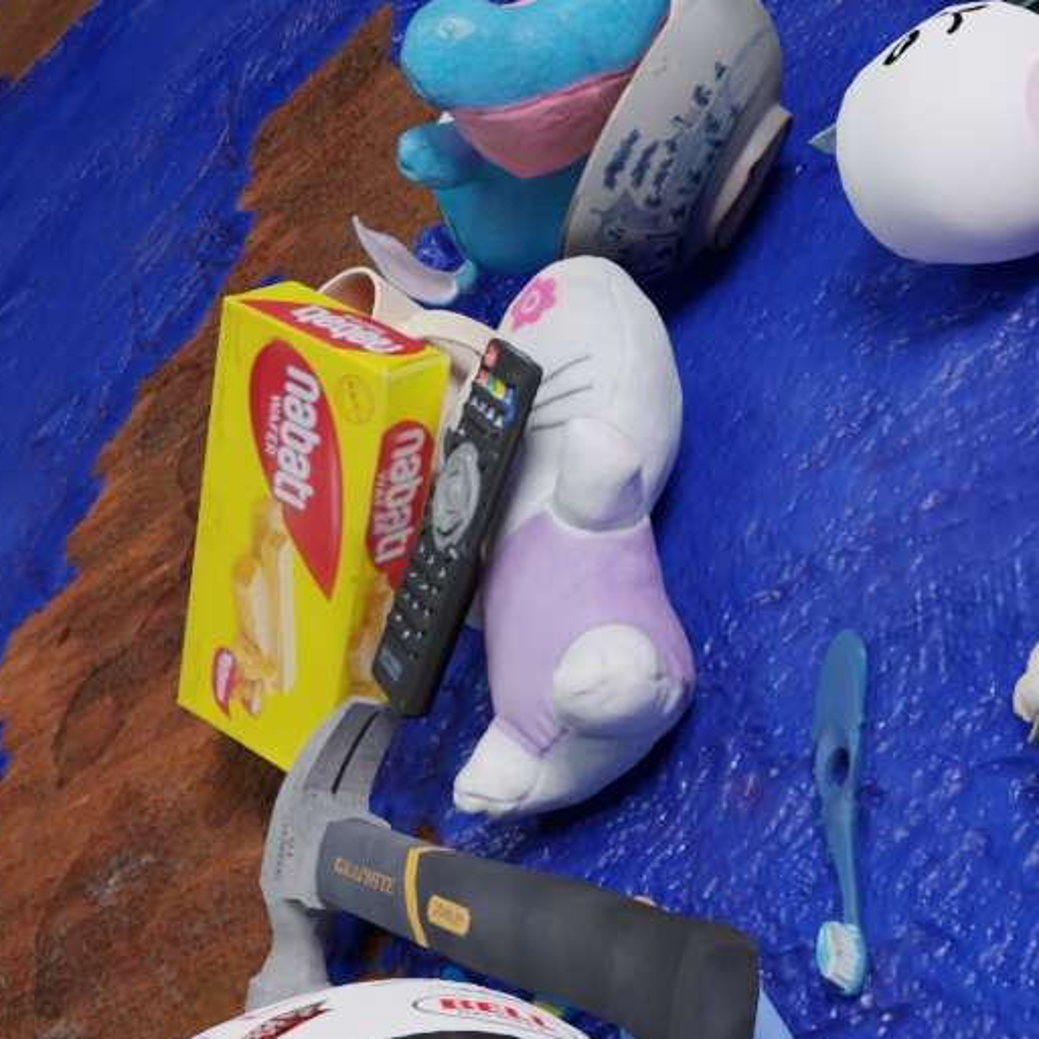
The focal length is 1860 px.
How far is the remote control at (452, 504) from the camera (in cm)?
69.1
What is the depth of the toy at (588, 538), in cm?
71.9
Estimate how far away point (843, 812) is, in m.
0.595
